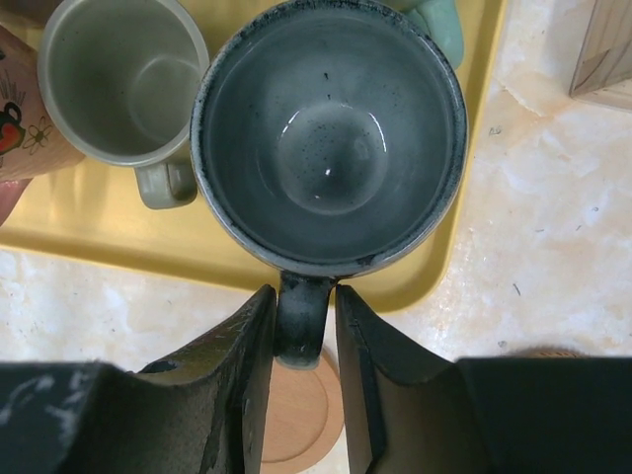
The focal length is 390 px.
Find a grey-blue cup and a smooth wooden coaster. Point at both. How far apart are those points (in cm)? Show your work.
Grey-blue cup: pixel (330, 118), depth ~ 14.0 cm
Smooth wooden coaster: pixel (303, 419), depth ~ 21.2 cm
Gap in the image plane ~ 14.3 cm
Depth gap = 21.2 - 14.0 = 7.2 cm
Total distance = sqrt(gap in the image plane**2 + depth gap**2) = sqrt(14.3**2 + 7.2**2) = 16.0 cm
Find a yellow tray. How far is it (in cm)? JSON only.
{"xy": [82, 212], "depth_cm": 20.5}
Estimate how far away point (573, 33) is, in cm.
18.4
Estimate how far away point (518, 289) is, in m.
0.203
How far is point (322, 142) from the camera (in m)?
0.141
